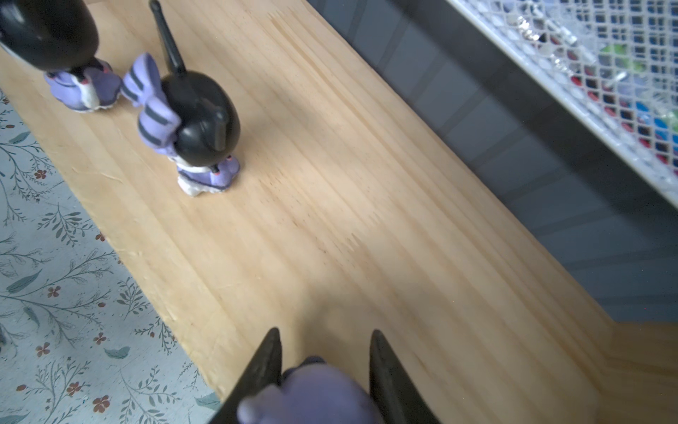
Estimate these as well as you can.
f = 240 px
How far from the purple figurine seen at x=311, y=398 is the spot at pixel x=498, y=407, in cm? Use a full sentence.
The estimated distance from the purple figurine seen at x=311, y=398 to the spot at pixel x=498, y=407 is 11.9 centimeters.
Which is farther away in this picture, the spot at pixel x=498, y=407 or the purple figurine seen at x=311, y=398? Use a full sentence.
In this photo, of the spot at pixel x=498, y=407 and the purple figurine seen at x=311, y=398, the more distant one is the spot at pixel x=498, y=407.
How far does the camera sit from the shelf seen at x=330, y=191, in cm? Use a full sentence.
The shelf seen at x=330, y=191 is at a depth of 14.2 centimeters.
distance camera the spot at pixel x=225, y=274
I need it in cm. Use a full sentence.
The z-distance from the camera to the spot at pixel x=225, y=274 is 11.2 centimeters.
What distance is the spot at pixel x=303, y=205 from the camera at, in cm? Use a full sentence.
Along the camera's viewing axis, the spot at pixel x=303, y=205 is 13.5 centimeters out.
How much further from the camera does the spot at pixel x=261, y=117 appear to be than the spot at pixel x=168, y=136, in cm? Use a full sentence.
The depth offset of the spot at pixel x=261, y=117 relative to the spot at pixel x=168, y=136 is 6.7 centimeters.
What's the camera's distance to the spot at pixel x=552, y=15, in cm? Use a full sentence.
The distance from the camera to the spot at pixel x=552, y=15 comes out to 12.9 centimeters.
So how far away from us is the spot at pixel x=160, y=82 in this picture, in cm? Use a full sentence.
Relative to the camera, the spot at pixel x=160, y=82 sits at a depth of 8.7 centimeters.
